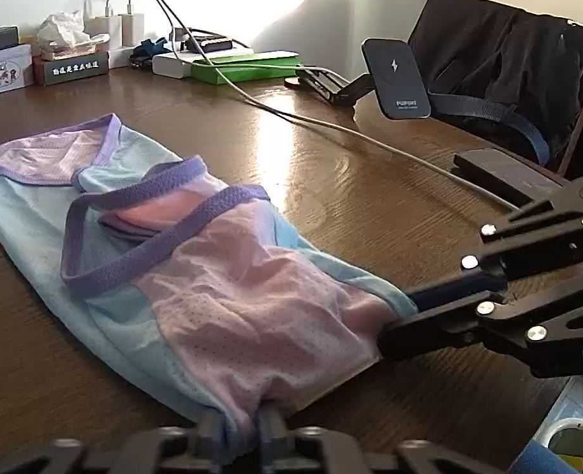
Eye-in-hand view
Estimate the real-world distance between pixel (x=30, y=228) and pixel (x=537, y=71). Use mm. Roughly is fine. Format: JSON
Answer: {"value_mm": 837}
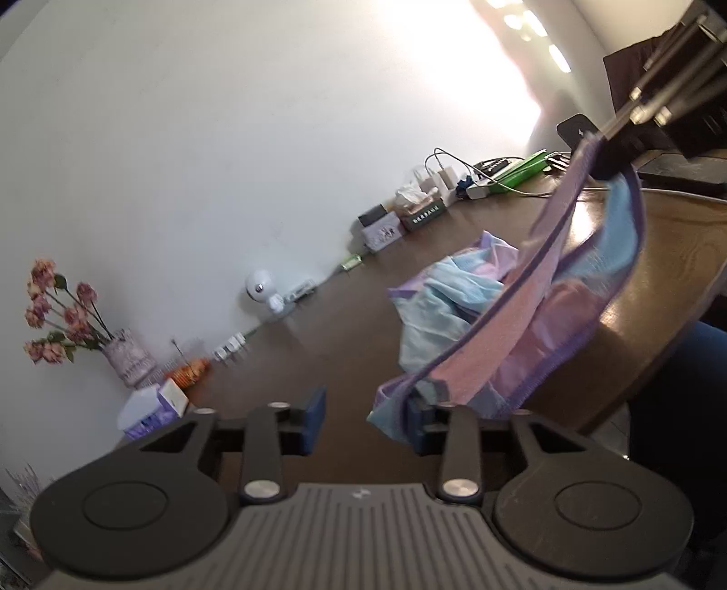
Estimate the real-world distance between pixel (x=133, y=377) and pixel (x=262, y=258). Use mm. Roughly is fine. Format: JSON
Answer: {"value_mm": 545}
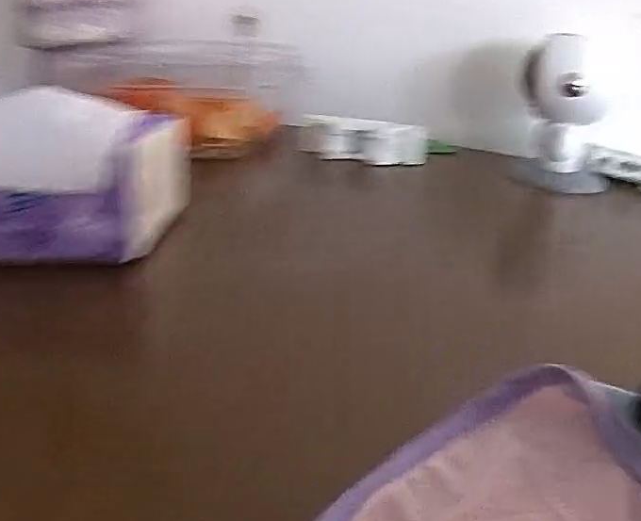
Estimate the real-world distance between pixel (x=286, y=109) and pixel (x=473, y=115). Use mm. Roughly is fine. Format: JSON
Answer: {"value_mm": 190}
